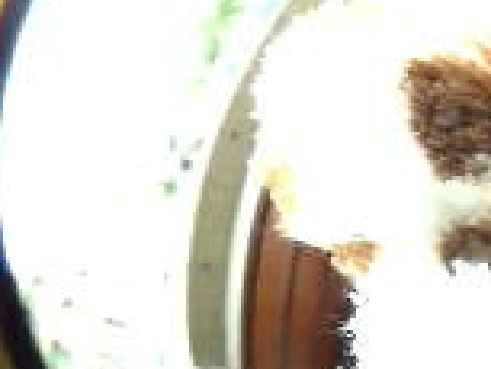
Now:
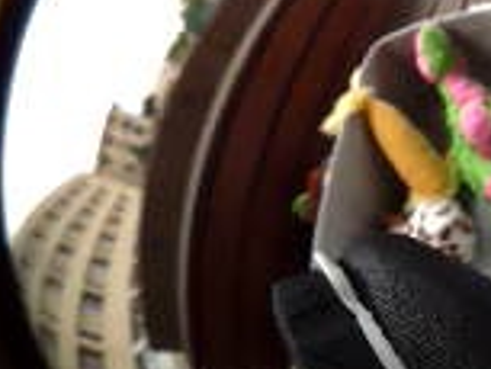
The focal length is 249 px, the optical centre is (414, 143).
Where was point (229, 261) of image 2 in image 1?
[276, 281]
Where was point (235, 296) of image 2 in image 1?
[281, 314]
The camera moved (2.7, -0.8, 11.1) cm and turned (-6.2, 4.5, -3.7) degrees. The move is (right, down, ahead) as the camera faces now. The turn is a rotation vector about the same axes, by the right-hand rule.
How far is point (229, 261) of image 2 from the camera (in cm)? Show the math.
Same point in image 1: (276, 281)
Lens distortion: too large to triangulate
Depth by eye: about 67.1 cm
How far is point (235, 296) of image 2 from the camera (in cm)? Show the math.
Same point in image 1: (281, 314)
Lens distortion: too large to triangulate
Depth by eye: about 66.4 cm
